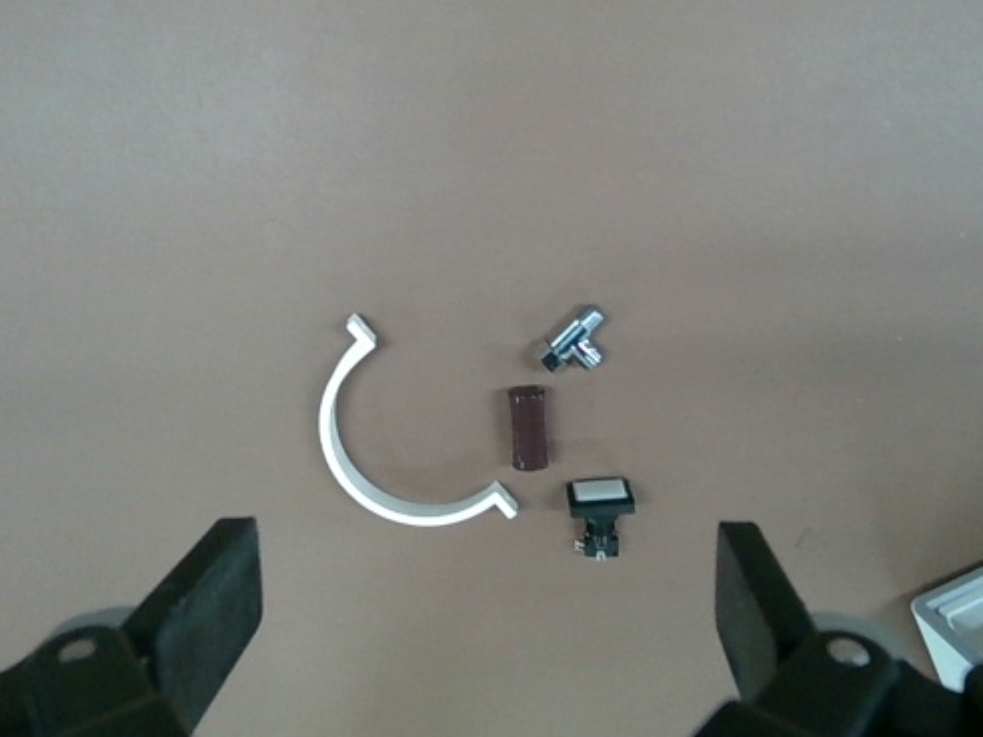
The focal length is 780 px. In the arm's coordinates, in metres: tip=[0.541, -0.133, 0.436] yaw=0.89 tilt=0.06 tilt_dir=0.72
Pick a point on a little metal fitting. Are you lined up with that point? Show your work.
Little metal fitting: at (573, 343)
Going straight down, the gripper lands at: (491, 296)
Error right in the picture ≈ 0.061 m
Error up in the picture ≈ -0.036 m
Picture right, in the arm's axes = (cos(yaw), sin(yaw)) = (cos(0.89), sin(0.89)) = (0.629, 0.777)
Picture up, in the arm's axes = (-sin(yaw), cos(yaw)) = (-0.777, 0.629)
Move = error right · picture right + error up · picture up = 0.061 · (0.629, 0.777) + (-0.036) · (-0.777, 0.629) = (0.066, 0.025) m
New position = tip + move = (0.541, -0.133) + (0.066, 0.025) = (0.607, -0.108) m
Length of the move = √(0.066² + 0.025²) = 0.071 m
Lined up (within 0.02 m)? 0.071 ≥ 0.02, so no
